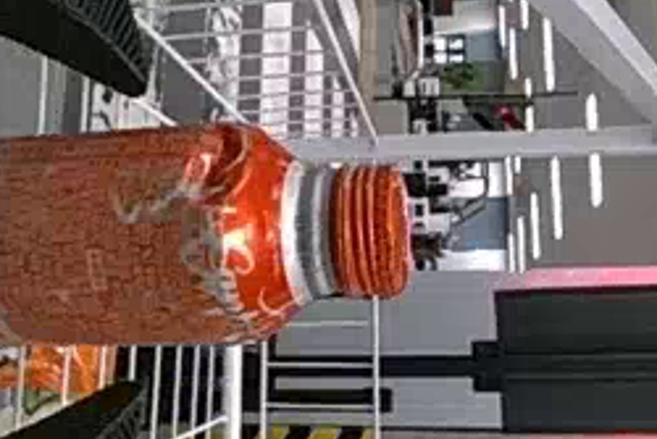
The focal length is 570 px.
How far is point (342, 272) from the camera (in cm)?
15.1
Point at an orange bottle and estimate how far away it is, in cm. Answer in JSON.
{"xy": [145, 235], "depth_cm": 13.9}
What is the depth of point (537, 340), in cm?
127.1
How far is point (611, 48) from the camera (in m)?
0.231
